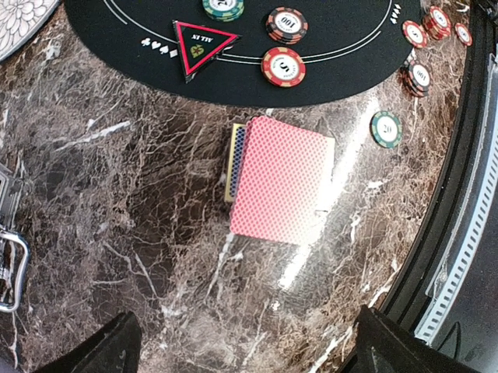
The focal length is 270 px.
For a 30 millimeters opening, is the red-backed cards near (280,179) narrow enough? no
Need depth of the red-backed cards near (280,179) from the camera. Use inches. approx. 8.0 inches
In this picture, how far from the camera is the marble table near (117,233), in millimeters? approx. 226 millimeters
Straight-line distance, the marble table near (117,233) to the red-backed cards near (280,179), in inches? approx. 6.1 inches
